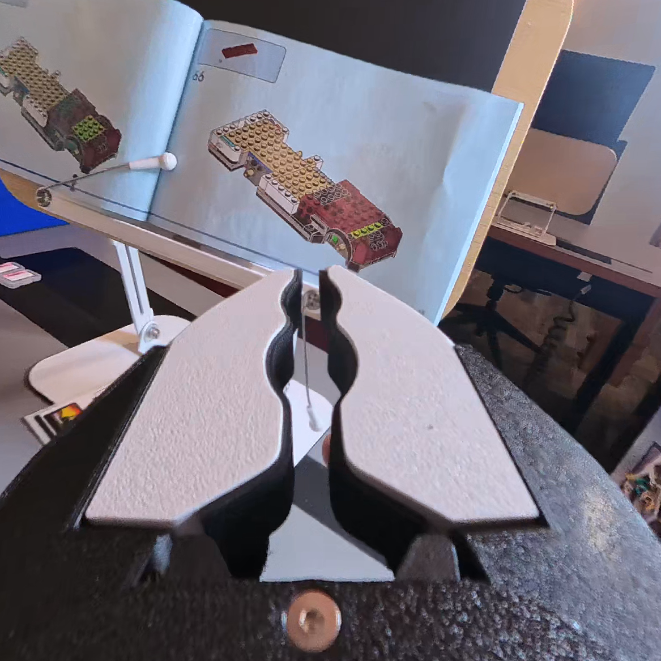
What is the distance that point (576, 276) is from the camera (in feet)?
4.62

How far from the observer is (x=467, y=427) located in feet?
0.26

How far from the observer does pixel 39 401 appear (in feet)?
1.14

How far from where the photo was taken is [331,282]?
4.64 inches

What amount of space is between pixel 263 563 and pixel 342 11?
0.33 m

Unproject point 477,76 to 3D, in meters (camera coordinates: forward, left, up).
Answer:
(0.239, -0.078, 0.137)

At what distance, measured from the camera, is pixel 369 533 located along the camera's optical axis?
2.99 inches

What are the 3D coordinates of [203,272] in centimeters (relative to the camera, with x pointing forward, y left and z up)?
(26.8, 7.7, 3.6)

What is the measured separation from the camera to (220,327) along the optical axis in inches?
3.95

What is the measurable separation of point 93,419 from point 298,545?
26.0cm

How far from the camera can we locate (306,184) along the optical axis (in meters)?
0.26

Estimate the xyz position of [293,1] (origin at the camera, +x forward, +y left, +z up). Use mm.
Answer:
(248, 22, 189)

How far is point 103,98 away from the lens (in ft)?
0.85

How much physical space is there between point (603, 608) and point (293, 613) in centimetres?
3.7

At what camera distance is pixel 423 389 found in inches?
3.41
